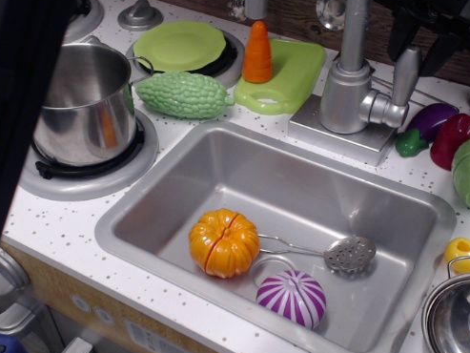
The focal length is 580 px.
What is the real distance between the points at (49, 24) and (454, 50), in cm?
35.6
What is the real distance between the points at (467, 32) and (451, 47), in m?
0.016
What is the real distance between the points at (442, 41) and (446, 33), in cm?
0.6
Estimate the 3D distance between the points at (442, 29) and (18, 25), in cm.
36.7
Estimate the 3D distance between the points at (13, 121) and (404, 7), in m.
0.353
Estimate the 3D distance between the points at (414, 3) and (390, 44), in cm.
3.9
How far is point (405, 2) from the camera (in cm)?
43.9
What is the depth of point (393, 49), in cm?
46.7
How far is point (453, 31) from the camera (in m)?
0.430
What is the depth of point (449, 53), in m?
0.440
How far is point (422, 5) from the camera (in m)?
0.446
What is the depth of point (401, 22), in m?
0.445
